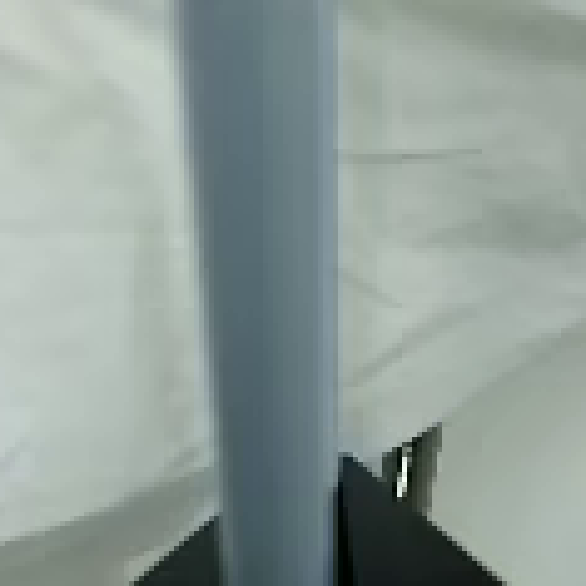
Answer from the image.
Is the surface at <484, 444> in excess of 0.71 metres from the lens?
no
If you measured straight from the surface at <583, 330> to the surface at <578, 474> with a ruler, what would you get? Tell me briefly.
Close to 0.039 metres.
please estimate depth for the surface at <513, 449>
Tell me briefly.
About 0.319 metres.
how far between the surface at <523, 429> and the surface at <513, 449>
Tell me briefly.
Approximately 0.006 metres.
Looking at this photo, what's the depth of the surface at <523, 429>? Tell me briefly.
Depth: 0.320 metres.
Guess how far the surface at <583, 330> is from the lens. Answer in a sentence.
Its depth is about 0.325 metres.
Looking at this photo, is the surface at <7, 72> or the surface at <578, 474> farther from where the picture was taken? Answer in a sentence.
The surface at <578, 474> is further away.
